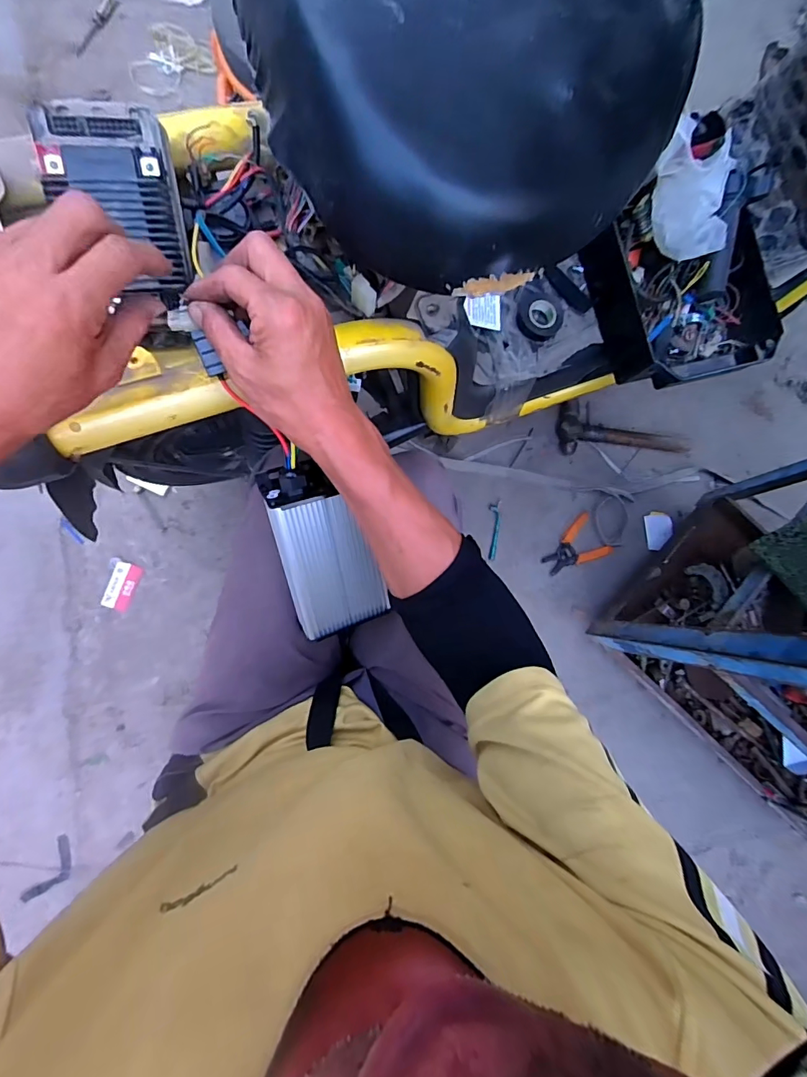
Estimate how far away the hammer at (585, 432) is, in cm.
103.1
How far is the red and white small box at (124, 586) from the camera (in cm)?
90.6
